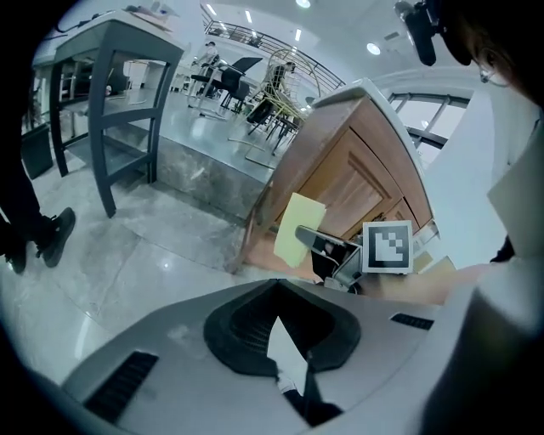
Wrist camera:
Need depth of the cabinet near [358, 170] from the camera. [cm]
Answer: About 25.5 centimetres from the camera.
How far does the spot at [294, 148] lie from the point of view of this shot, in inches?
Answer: Around 17.5 inches.
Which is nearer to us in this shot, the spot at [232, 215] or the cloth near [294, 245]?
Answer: The cloth near [294, 245] sits closer.
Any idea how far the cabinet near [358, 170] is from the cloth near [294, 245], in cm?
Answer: About 22.5 centimetres, straight-line.
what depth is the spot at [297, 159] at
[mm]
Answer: 362 millimetres or so.
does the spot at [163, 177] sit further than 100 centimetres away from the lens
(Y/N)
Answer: N
